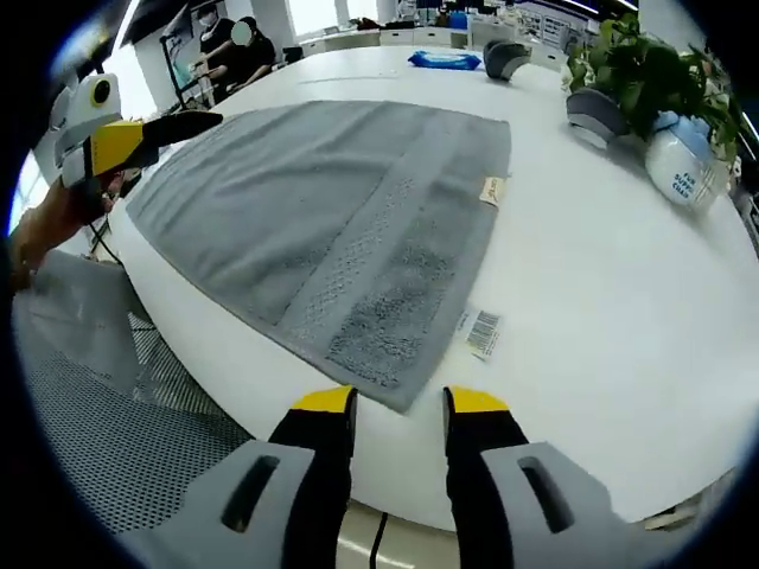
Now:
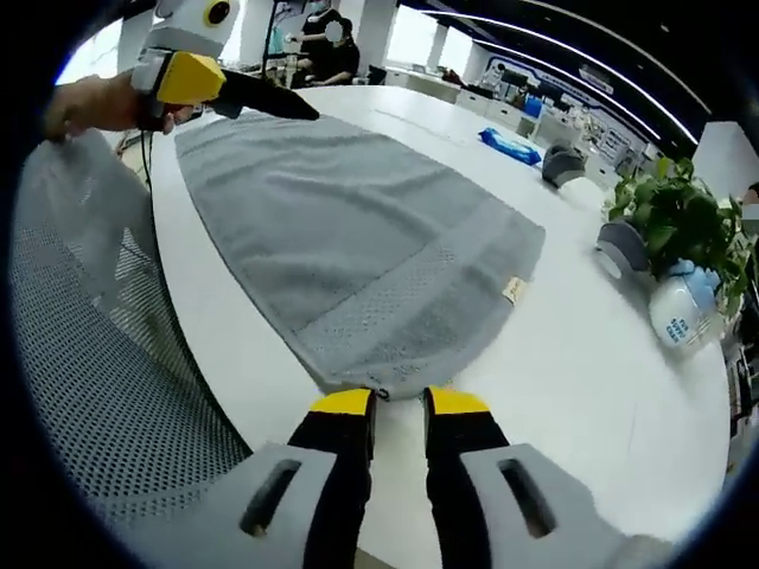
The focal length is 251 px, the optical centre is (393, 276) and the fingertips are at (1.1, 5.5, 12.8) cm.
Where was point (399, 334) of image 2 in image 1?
[378, 282]
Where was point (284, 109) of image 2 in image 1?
[198, 129]
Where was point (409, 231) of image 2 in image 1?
[360, 175]
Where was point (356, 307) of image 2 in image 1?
[327, 273]
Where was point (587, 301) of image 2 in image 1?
[579, 178]
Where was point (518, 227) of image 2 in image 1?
[477, 129]
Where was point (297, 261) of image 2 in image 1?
[259, 255]
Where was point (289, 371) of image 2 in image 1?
[285, 366]
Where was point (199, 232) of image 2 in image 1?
[174, 277]
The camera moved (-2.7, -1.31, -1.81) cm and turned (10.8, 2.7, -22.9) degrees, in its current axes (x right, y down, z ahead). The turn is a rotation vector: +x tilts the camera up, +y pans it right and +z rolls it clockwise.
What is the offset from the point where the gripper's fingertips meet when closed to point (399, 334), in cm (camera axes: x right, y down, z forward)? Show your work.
Same point in image 1: (378, 282)
Lens distortion: small
With the camera's turn undone = (378, 282) rotated by (-10.8, -2.7, 22.9) degrees = (355, 320)
Parallax in x = 355 - 399 = -44 px
Pixels from centre = 355 - 393 = -38 px
Depth = (focal length × move right - pixels from centre × move ahead) / parallax = (251 × (-2.7) - (-38) × (-1.81)) / (-44) = (-677.7 - 68.78) / (-44) = -746.48 / (-44) = 17.0 cm
Right of the camera = (x - centre x) × depth / focal length = (399 - 393) × 17.0 / 251 = 0.4 cm
Down from the camera = (y - centre y) × depth / focal length = (334 - 276) × 17.0 / 251 = 3.9 cm
From the fingertips = (right, down, depth) - fingertips = (0.4, 3.9, 17.0) - (1.1, 5.5, 12.8) = (-0.7, -1.6, 4.2) cm
Between the fingers? no
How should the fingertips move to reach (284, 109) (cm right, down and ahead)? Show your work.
Same point in image 1: (198, 129)
Lens distortion: too large to triangulate
Depth by eye ≈ 14.7 cm
Right of the camera ≈ -8.4 cm
Down from the camera ≈ -12.8 cm
From the fingertips = (right, down, depth) - fingertips = (-8.4, -12.8, 14.7) - (1.1, 5.5, 12.8) = (-9.5, -18.3, 1.9) cm
Between the fingers? no
